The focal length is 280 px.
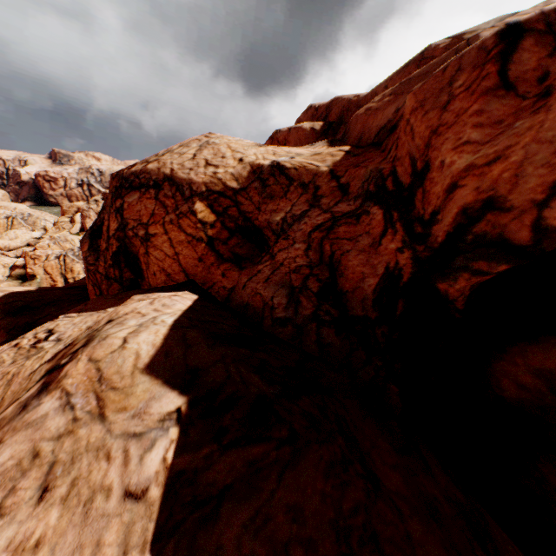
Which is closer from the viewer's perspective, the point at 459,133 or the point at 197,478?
the point at 197,478

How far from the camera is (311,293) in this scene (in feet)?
27.4

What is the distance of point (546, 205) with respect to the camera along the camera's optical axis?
187 inches

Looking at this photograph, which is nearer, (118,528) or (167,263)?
(118,528)

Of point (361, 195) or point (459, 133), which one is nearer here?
point (459, 133)

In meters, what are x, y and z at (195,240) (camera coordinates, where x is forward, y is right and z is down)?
(10.28, -3.07, -1.40)

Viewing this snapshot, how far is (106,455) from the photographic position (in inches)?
174

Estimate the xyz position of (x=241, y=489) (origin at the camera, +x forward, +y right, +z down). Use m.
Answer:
(3.94, -0.51, 3.00)

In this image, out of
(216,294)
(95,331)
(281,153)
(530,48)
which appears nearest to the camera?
(530,48)

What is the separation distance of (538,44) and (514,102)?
1.05 metres

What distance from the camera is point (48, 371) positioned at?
256 inches

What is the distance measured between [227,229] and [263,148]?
429 centimetres

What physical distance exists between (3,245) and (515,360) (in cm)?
6513

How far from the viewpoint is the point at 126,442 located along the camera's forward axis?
15.0ft

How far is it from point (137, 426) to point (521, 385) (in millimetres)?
7929

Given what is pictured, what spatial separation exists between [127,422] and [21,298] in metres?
17.0

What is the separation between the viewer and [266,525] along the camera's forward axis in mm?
3637

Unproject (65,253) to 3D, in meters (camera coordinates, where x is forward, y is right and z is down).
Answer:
(41.78, -31.92, -3.72)

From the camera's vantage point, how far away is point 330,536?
355cm

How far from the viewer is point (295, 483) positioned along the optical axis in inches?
157

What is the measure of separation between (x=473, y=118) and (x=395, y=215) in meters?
2.47

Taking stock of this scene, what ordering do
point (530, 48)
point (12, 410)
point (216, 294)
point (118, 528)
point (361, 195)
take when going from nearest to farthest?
point (118, 528), point (530, 48), point (12, 410), point (361, 195), point (216, 294)

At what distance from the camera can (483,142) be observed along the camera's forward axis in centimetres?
522
